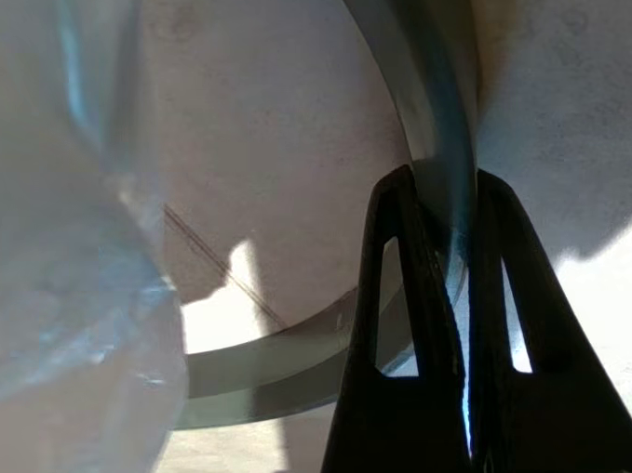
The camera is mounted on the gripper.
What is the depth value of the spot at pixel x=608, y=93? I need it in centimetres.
10.9 cm.
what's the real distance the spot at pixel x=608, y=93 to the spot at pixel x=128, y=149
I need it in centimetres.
10.2 cm.
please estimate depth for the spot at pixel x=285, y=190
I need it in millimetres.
146 mm.
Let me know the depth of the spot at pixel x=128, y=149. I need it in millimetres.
139 mm.
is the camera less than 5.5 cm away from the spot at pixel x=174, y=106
Nope.
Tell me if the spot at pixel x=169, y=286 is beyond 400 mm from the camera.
Nope.
